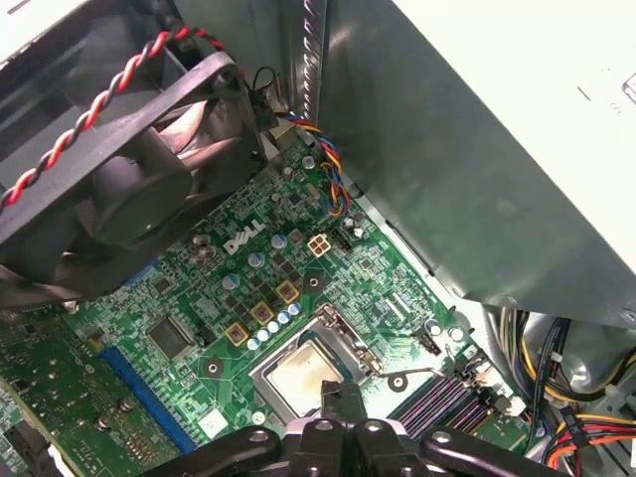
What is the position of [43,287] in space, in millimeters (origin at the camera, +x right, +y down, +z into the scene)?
(-92, 15, 130)

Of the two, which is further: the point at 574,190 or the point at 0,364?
the point at 0,364

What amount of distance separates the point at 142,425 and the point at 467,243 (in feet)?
0.585

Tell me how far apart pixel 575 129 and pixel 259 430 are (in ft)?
0.355

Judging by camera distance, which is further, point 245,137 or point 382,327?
point 382,327

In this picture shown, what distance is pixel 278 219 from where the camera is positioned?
23.0cm

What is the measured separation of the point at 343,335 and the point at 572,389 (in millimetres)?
147

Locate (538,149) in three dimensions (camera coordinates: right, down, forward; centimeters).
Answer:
(5.1, -2.2, 9.1)

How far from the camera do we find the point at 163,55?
0.091 meters

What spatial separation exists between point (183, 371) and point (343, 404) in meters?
0.119

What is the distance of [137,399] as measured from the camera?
207 millimetres

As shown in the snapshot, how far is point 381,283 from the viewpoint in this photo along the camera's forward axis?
22.9 centimetres

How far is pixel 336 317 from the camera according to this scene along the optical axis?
0.225m

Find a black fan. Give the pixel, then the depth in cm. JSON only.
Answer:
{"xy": [129, 169], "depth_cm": 11.4}

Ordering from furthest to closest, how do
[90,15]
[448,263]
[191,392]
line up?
[191,392], [448,263], [90,15]

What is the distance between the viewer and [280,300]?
0.742 ft

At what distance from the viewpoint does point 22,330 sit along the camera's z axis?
0.566ft

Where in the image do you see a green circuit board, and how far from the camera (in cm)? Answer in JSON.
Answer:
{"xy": [214, 287], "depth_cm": 22.6}

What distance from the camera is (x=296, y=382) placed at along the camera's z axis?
21.8cm
